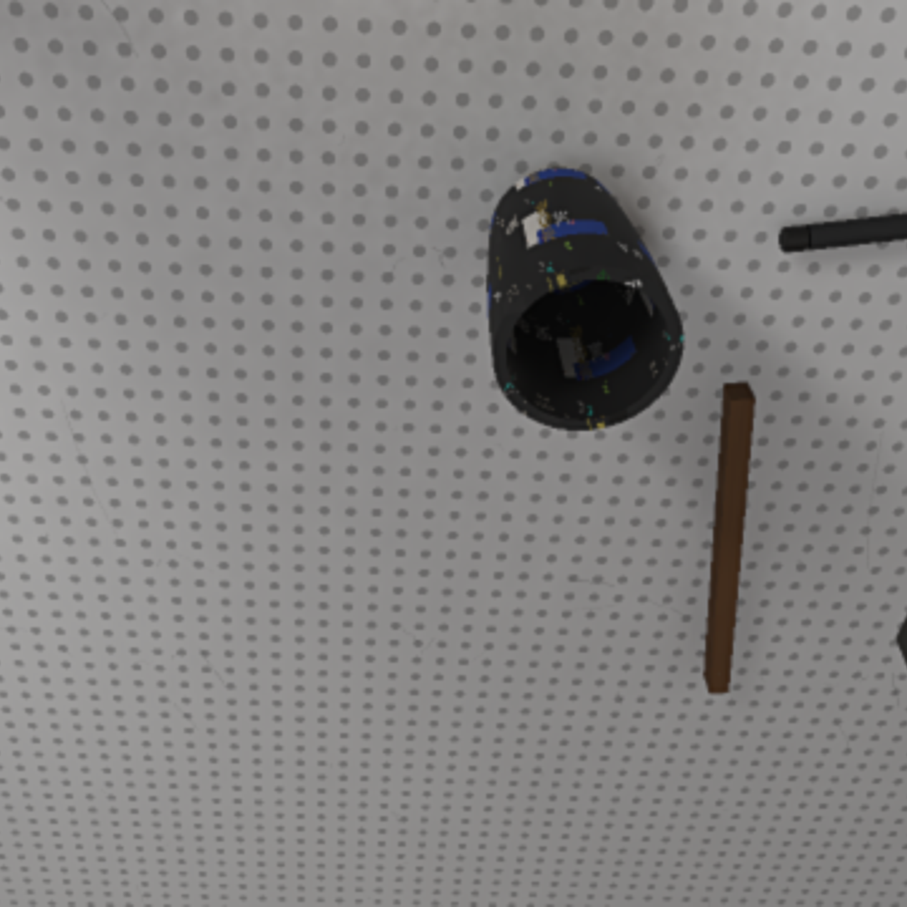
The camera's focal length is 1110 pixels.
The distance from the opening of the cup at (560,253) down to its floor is 89 mm.
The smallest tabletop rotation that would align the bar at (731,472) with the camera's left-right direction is 85 deg.
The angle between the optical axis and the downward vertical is 36 deg.
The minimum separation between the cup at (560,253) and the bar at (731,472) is 82 mm.
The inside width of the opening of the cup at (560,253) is 54 mm.
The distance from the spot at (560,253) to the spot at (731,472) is 187 mm.
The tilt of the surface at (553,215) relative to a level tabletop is 87 deg.
